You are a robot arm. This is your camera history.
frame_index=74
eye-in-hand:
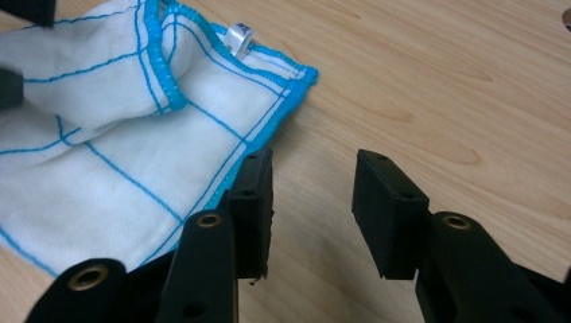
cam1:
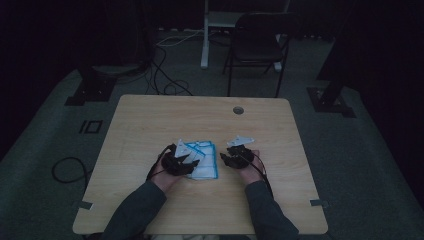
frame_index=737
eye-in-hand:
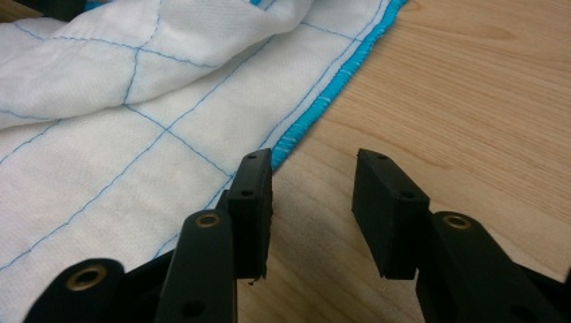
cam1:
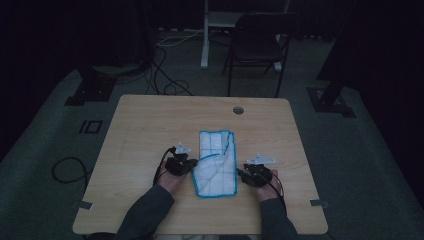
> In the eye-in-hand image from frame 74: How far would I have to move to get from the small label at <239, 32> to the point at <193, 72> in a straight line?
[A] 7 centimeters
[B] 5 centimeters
[B] 5 centimeters
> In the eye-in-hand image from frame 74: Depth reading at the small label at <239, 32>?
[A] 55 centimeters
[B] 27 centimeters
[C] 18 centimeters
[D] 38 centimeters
[C] 18 centimeters
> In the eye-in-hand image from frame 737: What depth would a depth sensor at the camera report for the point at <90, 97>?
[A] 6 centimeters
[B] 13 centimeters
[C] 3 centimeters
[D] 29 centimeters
[B] 13 centimeters
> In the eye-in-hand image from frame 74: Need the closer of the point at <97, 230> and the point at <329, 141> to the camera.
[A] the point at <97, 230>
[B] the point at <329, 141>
[A] the point at <97, 230>
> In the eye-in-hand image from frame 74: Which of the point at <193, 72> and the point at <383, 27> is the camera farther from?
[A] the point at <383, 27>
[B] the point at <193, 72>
[A] the point at <383, 27>
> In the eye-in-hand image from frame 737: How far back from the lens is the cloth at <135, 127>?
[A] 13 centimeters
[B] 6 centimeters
[A] 13 centimeters
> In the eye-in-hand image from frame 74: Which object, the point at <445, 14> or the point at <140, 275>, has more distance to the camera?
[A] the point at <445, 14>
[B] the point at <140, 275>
[A] the point at <445, 14>
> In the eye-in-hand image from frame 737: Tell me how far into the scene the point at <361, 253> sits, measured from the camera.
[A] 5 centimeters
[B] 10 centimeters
[B] 10 centimeters
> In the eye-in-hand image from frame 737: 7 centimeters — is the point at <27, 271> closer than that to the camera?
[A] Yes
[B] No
[B] No
